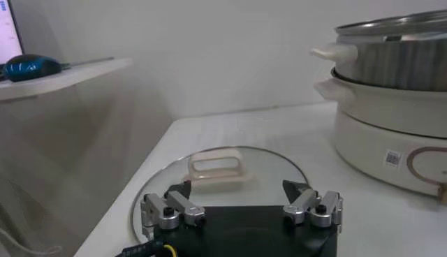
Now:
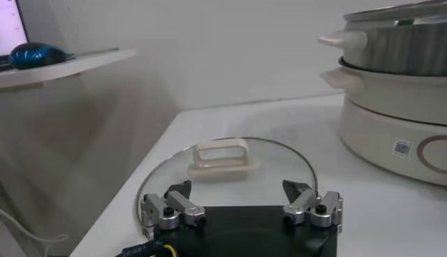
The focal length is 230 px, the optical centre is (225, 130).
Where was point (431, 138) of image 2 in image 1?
[420, 149]
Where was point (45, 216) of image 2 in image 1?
[38, 225]
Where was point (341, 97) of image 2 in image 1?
[335, 105]
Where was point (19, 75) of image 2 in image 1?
[14, 89]
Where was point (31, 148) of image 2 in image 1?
[25, 157]
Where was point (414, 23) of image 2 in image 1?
[402, 39]
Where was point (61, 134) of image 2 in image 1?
[56, 142]
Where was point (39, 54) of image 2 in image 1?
[33, 66]
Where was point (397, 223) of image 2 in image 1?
[389, 234]
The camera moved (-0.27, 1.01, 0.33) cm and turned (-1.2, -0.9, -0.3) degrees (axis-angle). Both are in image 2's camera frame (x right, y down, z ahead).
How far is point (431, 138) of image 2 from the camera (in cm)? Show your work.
Match in image 1: (420, 149)
Lens distortion: small
Corrected for the turn = (420, 149) rotated by (1.2, 0.9, 0.3) degrees = (426, 145)
Disparity in y = 145 - 138 = 7 px, too small to triangulate
Estimated depth: about 27.0 cm
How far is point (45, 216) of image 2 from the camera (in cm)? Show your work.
Match in image 1: (38, 225)
Lens distortion: small
Corrected for the turn = (38, 225) rotated by (1.2, 0.9, 0.3) degrees = (45, 217)
Disparity in y = 217 - 216 = 1 px, too small to triangulate
Estimated depth: about 97.8 cm
